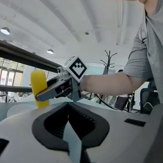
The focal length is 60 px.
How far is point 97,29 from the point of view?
102.47 inches

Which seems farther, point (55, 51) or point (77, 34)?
point (55, 51)

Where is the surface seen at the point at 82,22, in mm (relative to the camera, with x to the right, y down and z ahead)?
(183, -2878, 2377)

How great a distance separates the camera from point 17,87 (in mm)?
251

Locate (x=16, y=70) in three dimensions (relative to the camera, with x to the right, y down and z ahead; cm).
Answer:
(-667.2, -89.4, 447.4)

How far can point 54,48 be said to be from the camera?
5263mm

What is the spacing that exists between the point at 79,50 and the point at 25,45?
501.6 cm

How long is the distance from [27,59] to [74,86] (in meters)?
0.289

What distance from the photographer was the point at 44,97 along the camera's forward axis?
15.6 cm

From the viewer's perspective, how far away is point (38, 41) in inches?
154.44

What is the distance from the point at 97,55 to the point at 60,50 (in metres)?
3.312

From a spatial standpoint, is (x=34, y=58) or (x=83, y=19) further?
(x=83, y=19)

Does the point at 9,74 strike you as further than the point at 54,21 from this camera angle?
Yes

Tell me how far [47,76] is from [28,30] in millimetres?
4388

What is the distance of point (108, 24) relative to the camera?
2214 millimetres

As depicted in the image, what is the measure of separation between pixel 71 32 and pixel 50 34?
1.600m

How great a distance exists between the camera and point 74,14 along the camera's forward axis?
1914mm

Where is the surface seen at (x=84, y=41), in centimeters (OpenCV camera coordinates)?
(30.0, -283.9, 409.2)

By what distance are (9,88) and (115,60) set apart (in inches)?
174.05

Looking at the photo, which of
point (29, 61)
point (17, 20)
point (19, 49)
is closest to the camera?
point (19, 49)

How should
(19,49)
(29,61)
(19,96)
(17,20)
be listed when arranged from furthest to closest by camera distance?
(19,96) > (17,20) > (29,61) > (19,49)

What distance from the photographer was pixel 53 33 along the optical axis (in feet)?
11.120

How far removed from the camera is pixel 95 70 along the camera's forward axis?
5.461 metres
